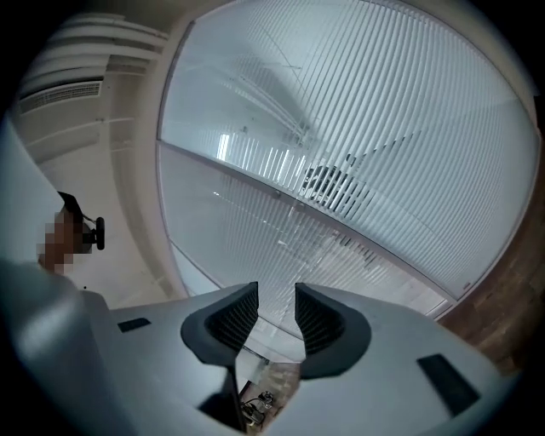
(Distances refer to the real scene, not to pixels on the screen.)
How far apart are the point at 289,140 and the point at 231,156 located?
9.47 inches

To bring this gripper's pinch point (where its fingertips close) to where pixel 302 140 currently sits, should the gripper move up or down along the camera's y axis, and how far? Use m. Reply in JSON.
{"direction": "up", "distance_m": 0.291}

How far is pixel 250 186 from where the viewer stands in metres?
0.49

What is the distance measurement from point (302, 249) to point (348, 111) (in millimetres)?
497

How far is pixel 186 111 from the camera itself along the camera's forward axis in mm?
486

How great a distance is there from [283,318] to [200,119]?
1.30 m

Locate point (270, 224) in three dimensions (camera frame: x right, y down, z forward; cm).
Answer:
(-1.3, 2.9, 52.3)

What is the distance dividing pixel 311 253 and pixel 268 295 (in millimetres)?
463

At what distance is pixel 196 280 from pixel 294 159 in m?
1.61

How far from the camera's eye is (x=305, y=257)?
0.51 meters

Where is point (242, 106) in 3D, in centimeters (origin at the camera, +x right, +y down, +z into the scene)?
(-11.4, -40.3, 37.6)

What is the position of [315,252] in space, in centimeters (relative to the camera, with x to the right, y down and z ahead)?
(16.3, 13.7, 47.9)

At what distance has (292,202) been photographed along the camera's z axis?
1.463 ft

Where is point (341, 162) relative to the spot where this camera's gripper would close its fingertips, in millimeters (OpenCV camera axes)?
(208, -216, 229)

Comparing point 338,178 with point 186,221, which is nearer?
point 338,178

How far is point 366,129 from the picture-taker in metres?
0.27

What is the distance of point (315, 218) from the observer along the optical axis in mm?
431

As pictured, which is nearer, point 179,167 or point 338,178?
point 338,178

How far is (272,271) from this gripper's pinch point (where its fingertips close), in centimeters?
56.0

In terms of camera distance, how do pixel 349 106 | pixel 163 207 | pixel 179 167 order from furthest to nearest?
pixel 163 207, pixel 179 167, pixel 349 106

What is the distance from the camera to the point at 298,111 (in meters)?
0.32

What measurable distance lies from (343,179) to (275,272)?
51.2 centimetres

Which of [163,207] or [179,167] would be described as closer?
[179,167]

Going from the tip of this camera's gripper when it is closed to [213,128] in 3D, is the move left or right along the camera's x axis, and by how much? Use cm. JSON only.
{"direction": "left", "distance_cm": 25.2}

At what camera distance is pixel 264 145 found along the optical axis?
40.8 cm

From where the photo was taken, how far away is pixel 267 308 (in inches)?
31.85

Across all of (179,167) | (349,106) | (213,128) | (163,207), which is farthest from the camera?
(163,207)
